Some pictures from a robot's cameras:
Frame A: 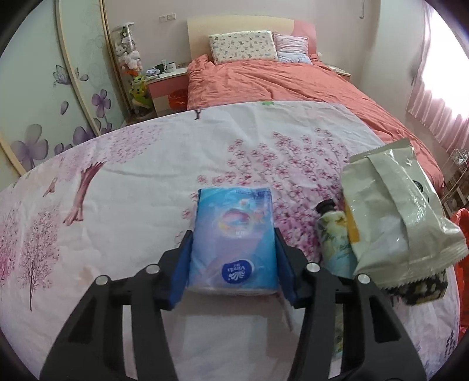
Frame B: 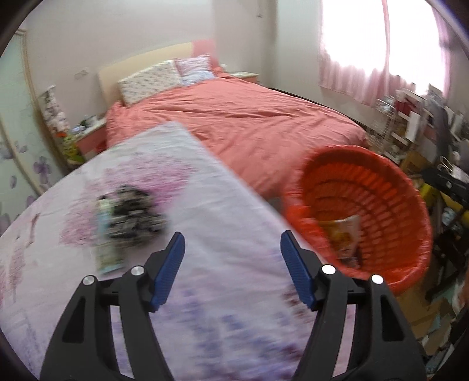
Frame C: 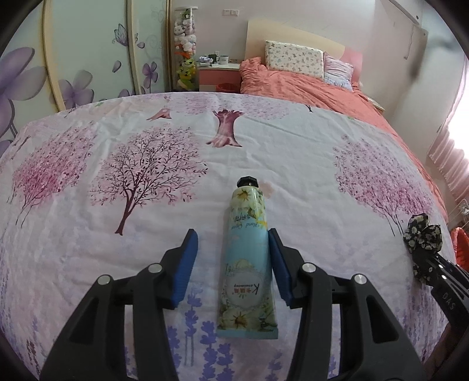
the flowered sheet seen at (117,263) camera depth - 104 mm.
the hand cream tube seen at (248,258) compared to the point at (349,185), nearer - The hand cream tube seen at (248,258).
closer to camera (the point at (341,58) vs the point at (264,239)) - The point at (264,239).
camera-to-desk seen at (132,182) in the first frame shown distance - 163 mm.
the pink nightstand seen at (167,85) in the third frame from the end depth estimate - 1396 mm.
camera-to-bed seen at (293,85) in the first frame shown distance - 1006 mm.
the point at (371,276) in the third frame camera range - 108 mm.
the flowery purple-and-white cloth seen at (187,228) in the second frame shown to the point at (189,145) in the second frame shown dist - 169 mm.
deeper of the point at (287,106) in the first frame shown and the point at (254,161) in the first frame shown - The point at (287,106) in the first frame shown.
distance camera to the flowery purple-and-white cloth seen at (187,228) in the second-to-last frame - 188 mm.
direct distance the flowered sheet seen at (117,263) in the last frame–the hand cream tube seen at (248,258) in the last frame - 94 mm.
